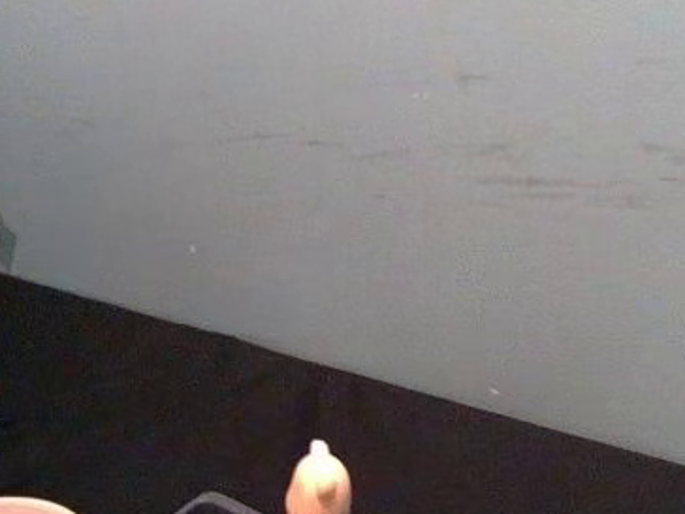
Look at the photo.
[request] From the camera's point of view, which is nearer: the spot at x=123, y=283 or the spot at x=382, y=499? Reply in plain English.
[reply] From the camera's viewpoint, the closer of the spot at x=123, y=283 and the spot at x=382, y=499 is the spot at x=382, y=499.
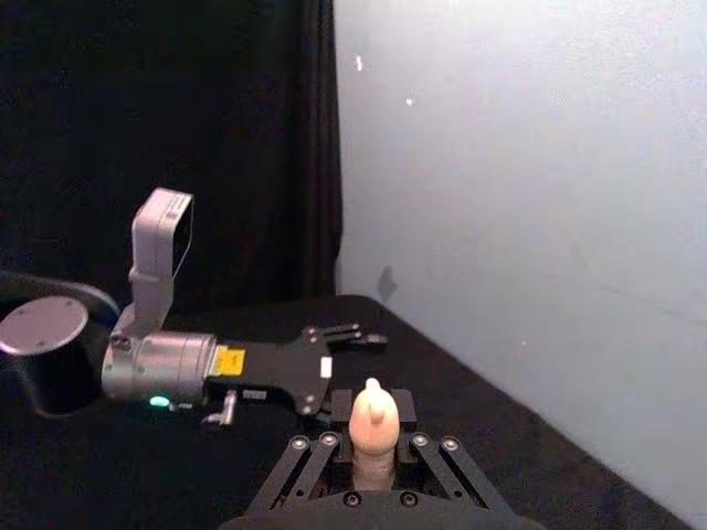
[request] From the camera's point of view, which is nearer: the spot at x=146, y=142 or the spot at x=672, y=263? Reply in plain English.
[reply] From the camera's viewpoint, the closer of the spot at x=146, y=142 and the spot at x=672, y=263 is the spot at x=672, y=263.
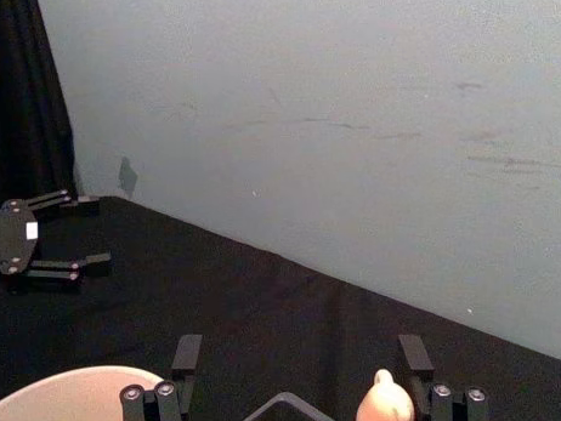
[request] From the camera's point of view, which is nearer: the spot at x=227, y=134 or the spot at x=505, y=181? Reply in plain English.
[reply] From the camera's viewpoint, the closer of the spot at x=227, y=134 and the spot at x=505, y=181 is the spot at x=505, y=181.
